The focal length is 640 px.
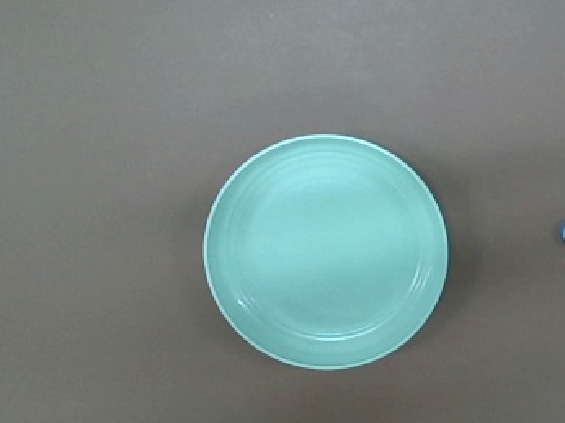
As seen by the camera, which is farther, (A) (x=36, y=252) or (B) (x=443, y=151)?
(A) (x=36, y=252)

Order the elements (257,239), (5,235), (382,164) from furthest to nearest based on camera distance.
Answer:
(5,235) → (257,239) → (382,164)

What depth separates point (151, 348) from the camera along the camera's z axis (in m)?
0.577

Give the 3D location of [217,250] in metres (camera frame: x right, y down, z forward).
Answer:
(-0.051, 0.032, 0.530)

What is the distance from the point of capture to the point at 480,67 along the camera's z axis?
1.619 feet

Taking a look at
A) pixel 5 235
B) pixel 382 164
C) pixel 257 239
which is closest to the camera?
pixel 382 164

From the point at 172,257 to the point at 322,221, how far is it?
13.3 centimetres

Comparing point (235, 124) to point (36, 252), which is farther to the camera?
point (36, 252)

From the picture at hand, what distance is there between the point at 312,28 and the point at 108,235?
0.244 metres

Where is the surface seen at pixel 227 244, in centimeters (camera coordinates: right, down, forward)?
(-4.3, 2.7, 53.4)

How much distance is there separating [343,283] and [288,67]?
0.184m

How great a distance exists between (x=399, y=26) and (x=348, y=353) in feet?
0.894

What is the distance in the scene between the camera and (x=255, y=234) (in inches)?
21.16

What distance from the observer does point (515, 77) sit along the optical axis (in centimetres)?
49.1

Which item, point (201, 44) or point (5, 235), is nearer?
point (201, 44)

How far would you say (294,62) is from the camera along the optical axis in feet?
1.682

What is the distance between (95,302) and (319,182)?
0.731ft

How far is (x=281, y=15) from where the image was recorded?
0.507 m

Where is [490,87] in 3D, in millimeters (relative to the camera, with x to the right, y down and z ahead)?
(169, -101, 495)

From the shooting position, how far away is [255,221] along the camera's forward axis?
53.5cm

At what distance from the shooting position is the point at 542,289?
521mm

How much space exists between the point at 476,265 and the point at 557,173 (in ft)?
0.338

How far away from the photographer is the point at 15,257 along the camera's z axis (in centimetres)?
57.6
